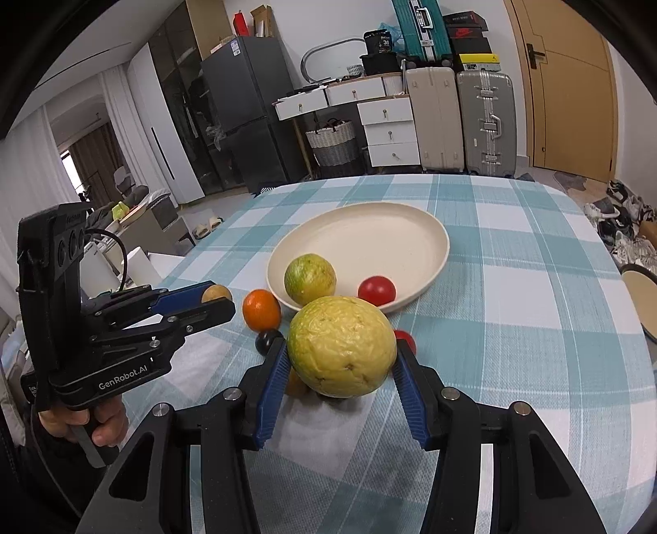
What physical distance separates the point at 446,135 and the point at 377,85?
0.539 meters

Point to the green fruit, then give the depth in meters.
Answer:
[310,279], 0.208 meters

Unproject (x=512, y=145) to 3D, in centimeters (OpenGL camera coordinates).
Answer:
(103.0, 83.5, -107.6)

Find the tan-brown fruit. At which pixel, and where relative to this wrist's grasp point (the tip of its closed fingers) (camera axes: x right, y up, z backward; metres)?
[216, 294], offset (-0.096, 0.029, -0.046)

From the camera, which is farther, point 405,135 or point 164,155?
point 164,155

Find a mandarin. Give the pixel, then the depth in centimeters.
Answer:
(262, 310), 21.5 centimeters

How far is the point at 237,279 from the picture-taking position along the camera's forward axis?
322mm

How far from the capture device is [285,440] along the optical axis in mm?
154

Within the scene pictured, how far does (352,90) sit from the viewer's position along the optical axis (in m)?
1.266

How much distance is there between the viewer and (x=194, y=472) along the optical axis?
0.132 meters

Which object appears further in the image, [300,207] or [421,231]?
[300,207]

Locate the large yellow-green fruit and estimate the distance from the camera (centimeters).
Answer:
(342, 352), 9.3 centimeters

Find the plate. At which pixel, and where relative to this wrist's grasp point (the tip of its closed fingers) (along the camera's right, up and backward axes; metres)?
(370, 230), offset (0.037, 0.106, -0.190)

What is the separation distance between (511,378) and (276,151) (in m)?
2.074

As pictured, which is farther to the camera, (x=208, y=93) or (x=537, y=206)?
(x=208, y=93)

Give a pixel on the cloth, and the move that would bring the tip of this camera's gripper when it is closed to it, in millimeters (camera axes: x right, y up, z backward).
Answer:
(513, 288), offset (164, 33, -70)

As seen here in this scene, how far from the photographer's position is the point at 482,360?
16.2 cm

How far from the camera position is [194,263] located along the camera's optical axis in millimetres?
402

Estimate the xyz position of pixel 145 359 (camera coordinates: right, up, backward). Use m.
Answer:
(-0.104, -0.040, -0.099)

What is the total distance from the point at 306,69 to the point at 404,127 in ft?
3.559

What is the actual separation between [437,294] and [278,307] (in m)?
0.149

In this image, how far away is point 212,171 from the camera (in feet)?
7.420

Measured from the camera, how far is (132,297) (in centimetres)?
16.3
